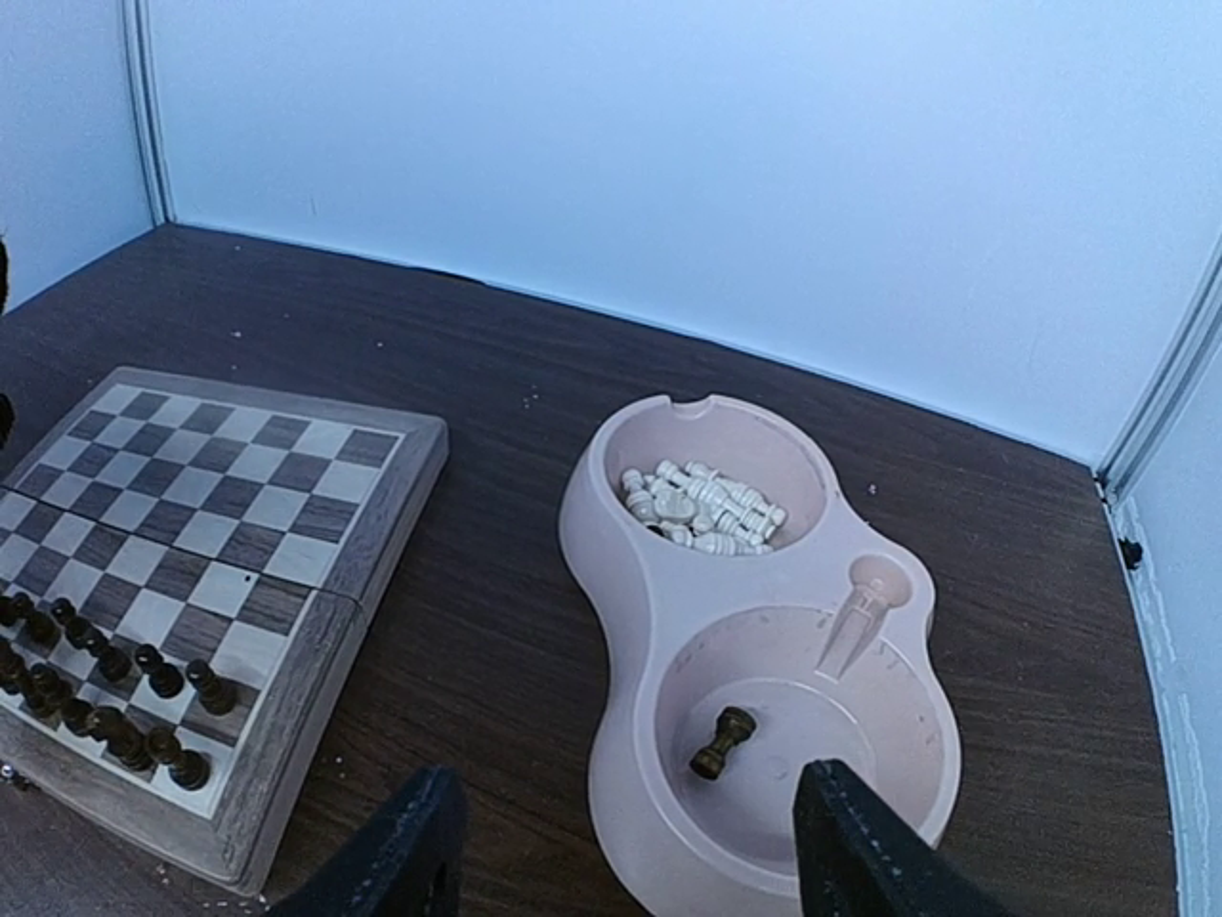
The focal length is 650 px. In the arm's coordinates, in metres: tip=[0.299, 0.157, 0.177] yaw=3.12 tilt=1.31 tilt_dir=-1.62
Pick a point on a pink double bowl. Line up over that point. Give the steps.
Pink double bowl: at (804, 635)
Going straight down, the gripper lands: below the image
Offset right in the image ≈ 0.093 m
Offset up in the image ≈ 0.129 m
Image right, in the arm's axes = (cos(yaw), sin(yaw)) = (cos(3.12), sin(3.12)) = (-1.000, 0.022)
Image up, in the arm's axes = (-sin(yaw), cos(yaw)) = (-0.022, -1.000)
Move = offset right × image right + offset up × image up = 0.093 × (-1.000, 0.022) + 0.129 × (-0.022, -1.000) = (-0.096, -0.127) m
Target = tip + move = (0.299, 0.157) + (-0.096, -0.127) = (0.203, 0.030) m
Length of the move = √((-0.096)² + (-0.127)²) = 0.159 m
Already lined up (within 0.02 m)? 0.159 ≥ 0.02, so no
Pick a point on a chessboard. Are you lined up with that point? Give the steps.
Chessboard: at (214, 530)
Going straight down, the gripper lands: below the image
Offset right in the image ≈ -0.207 m
Offset up in the image ≈ 0.169 m
Image right, in the arm's axes = (cos(yaw), sin(yaw)) = (cos(3.12), sin(3.12)) = (-1.000, 0.022)
Image up, in the arm's axes = (-sin(yaw), cos(yaw)) = (-0.022, -1.000)
Move = offset right × image right + offset up × image up = -0.207 × (-1.000, 0.022) + 0.169 × (-0.022, -1.000) = (0.203, -0.174) m
Target = tip + move = (0.299, 0.157) + (0.203, -0.174) = (0.502, -0.017) m
Length of the move = √(0.203² + (-0.174)²) = 0.267 m
Lined up (within 0.02 m)? 0.267 ≥ 0.02, so no
